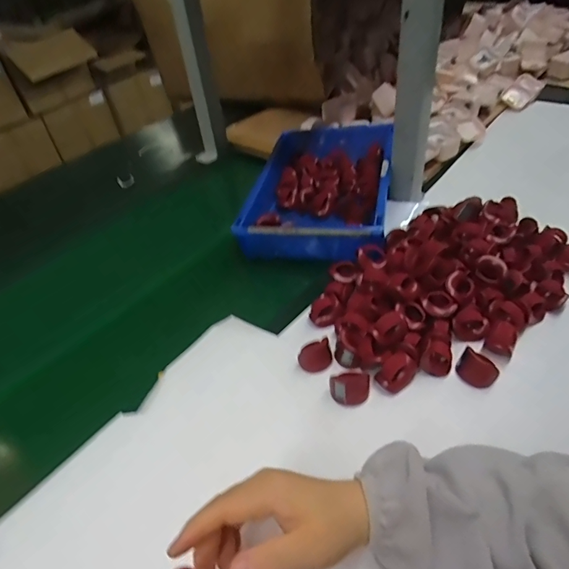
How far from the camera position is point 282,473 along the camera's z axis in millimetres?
307

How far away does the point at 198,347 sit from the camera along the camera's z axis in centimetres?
49.7

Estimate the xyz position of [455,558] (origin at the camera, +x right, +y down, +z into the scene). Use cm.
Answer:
(11.0, 17.7, 27.3)

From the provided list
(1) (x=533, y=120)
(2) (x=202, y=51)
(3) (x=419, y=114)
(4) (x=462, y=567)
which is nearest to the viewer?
(4) (x=462, y=567)

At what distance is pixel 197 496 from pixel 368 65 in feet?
3.22

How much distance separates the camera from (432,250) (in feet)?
1.73

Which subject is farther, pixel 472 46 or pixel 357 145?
pixel 472 46

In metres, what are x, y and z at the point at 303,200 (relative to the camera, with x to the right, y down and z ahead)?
(0.031, -0.132, 0.665)

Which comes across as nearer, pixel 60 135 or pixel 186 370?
pixel 186 370

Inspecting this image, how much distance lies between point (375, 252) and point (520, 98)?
684 mm

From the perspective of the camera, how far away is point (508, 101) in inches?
36.54

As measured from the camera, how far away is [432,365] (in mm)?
436

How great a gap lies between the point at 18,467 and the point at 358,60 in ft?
4.87

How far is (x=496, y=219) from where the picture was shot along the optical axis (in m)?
0.57

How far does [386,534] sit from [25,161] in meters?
2.61

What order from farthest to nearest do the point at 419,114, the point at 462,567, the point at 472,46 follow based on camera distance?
the point at 472,46 → the point at 419,114 → the point at 462,567

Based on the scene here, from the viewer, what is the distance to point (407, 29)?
51.5 centimetres

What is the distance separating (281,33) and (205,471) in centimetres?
87.2

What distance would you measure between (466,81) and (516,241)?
0.52 meters

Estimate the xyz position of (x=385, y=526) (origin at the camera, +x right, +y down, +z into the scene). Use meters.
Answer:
(0.068, 0.164, 0.286)

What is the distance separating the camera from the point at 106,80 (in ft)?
8.05

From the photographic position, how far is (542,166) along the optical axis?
1.05 metres
